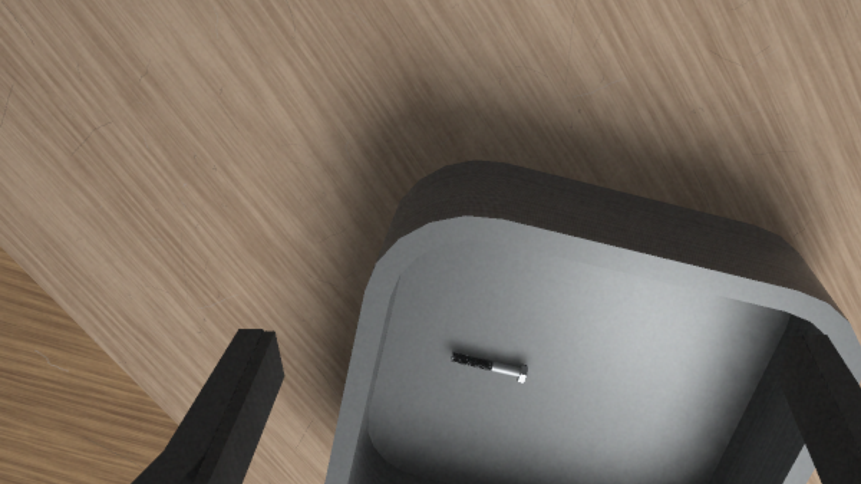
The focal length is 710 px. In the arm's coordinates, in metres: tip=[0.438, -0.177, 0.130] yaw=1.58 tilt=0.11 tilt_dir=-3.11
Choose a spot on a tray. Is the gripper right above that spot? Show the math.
Tray: pixel (604, 398)
Spot straight below the gripper: (528, 140)
Gap right in the image ≈ 0.031 m
Gap up in the image ≈ -0.105 m
Image right, in the arm's axes = (cos(yaw), sin(yaw)) = (cos(1.58), sin(1.58)) = (-0.009, 1.000)
Image up, in the arm's axes = (-sin(yaw), cos(yaw)) = (-1.000, -0.009)
Move = gap right × image right + gap up × image up = 0.031 × (-0.009, 1.000) + (-0.105) × (-1.000, -0.009) = (0.105, 0.032) m
New position = tip + move = (0.438, -0.177) + (0.105, 0.032) = (0.543, -0.145) m
Distance to move = √(0.105² + 0.032²) = 0.110 m
Lined up (within 0.02 m)? 0.110 ≥ 0.02, so no
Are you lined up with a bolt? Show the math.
Bolt: pixel (492, 366)
Spot straight below the gripper: (528, 140)
Gap right in the image ≈ -0.013 m
Gap up in the image ≈ -0.087 m
Image right, in the arm's axes = (cos(yaw), sin(yaw)) = (cos(1.58), sin(1.58)) = (-0.009, 1.000)
Image up, in the arm's axes = (-sin(yaw), cos(yaw)) = (-1.000, -0.009)
Move = gap right × image right + gap up × image up = -0.013 × (-0.009, 1.000) + (-0.087) × (-1.000, -0.009) = (0.087, -0.012) m
New position = tip + move = (0.438, -0.177) + (0.087, -0.012) = (0.525, -0.189) m
Distance to move = √(0.087² + (-0.012)²) = 0.088 m
Lined up (within 0.02 m)? 0.088 ≥ 0.02, so no
